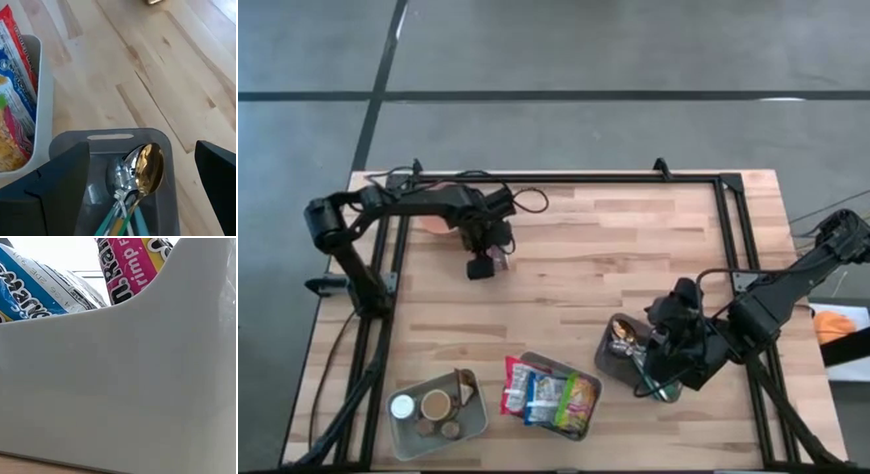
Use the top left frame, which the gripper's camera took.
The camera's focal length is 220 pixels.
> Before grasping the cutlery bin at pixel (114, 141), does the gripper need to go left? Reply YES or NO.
YES.
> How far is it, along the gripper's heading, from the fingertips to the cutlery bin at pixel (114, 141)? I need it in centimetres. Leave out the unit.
14.6
